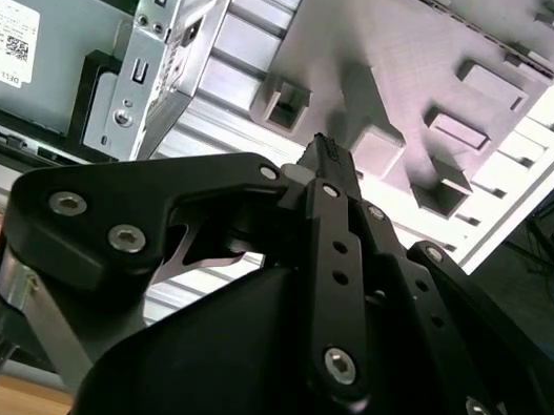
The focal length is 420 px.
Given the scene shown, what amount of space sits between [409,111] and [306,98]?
95 millimetres

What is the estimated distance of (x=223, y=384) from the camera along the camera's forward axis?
0.211 ft

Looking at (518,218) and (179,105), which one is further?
(518,218)

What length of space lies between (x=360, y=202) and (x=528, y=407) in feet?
0.223

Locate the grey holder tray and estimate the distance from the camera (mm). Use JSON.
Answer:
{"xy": [392, 35], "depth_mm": 324}

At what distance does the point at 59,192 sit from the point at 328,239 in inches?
2.24

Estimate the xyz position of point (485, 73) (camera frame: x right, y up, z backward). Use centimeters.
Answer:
(16.9, 10.9, -32.4)

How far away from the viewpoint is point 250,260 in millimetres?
482

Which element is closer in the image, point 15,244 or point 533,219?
point 15,244

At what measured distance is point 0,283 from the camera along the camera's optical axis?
0.087m

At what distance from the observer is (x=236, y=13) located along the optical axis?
1.091ft

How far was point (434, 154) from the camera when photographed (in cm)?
38.2

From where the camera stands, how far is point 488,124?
35.9 cm

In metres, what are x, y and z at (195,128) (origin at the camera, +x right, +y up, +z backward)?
(-0.077, 0.074, -0.393)

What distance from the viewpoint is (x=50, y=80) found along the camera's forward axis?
21.2cm

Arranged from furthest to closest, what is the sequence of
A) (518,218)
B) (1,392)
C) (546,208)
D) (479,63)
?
(546,208) → (1,392) → (518,218) → (479,63)

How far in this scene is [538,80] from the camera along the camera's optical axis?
31.6 cm

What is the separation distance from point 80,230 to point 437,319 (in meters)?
0.073
